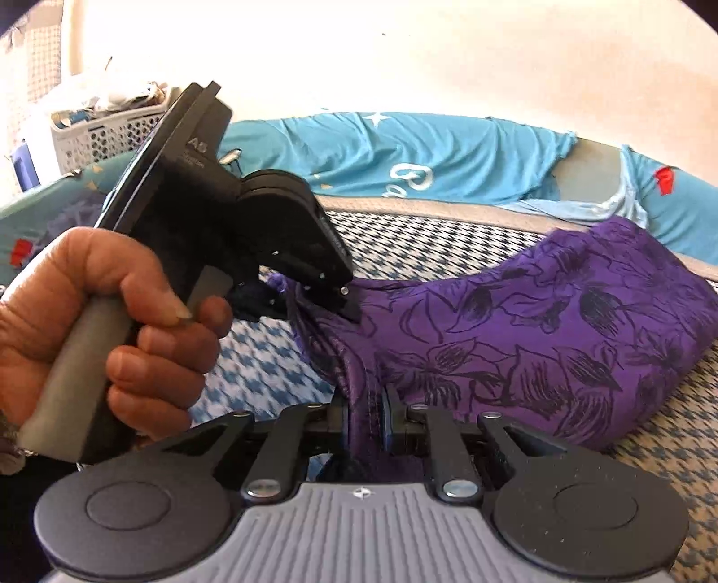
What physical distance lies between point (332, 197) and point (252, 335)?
364 mm

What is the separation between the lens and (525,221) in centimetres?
46.2

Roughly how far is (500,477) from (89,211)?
562 mm

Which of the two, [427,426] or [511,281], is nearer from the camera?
[427,426]

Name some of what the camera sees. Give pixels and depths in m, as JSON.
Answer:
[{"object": "turquoise sheet", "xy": [404, 157], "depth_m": 0.526}, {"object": "white laundry basket", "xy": [99, 130], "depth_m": 0.512}]

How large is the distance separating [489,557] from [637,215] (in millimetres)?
599

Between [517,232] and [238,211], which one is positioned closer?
[238,211]

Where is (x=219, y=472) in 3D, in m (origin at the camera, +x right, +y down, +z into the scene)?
(-0.030, 0.034, 0.061)

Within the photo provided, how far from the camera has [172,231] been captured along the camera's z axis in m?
0.118

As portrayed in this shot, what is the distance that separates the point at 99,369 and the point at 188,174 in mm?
75

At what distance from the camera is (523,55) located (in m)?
0.428

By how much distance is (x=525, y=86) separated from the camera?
1.514 feet

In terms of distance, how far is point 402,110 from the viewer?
0.571 m

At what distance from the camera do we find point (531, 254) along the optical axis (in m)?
0.307

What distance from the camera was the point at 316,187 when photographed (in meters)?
0.584

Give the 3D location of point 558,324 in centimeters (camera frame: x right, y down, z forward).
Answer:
(16.5, 1.0, 24.5)

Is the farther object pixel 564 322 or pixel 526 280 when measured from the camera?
pixel 526 280

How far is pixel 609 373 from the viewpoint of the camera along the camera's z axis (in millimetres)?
195
